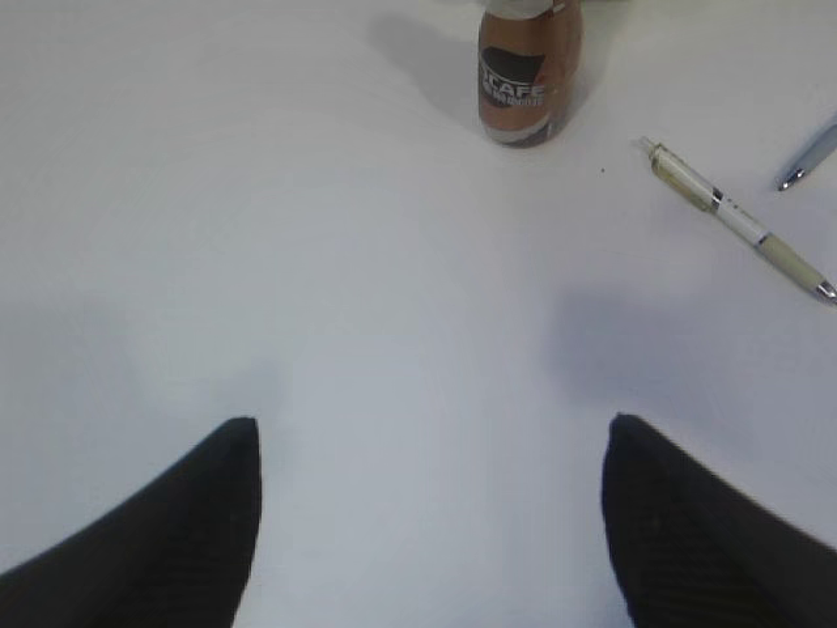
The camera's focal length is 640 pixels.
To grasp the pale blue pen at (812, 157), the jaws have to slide right.
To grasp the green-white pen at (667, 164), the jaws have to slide right.
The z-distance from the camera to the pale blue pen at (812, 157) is 39.4 cm.
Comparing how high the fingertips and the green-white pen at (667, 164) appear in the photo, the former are lower.
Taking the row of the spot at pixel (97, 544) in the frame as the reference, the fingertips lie above it.
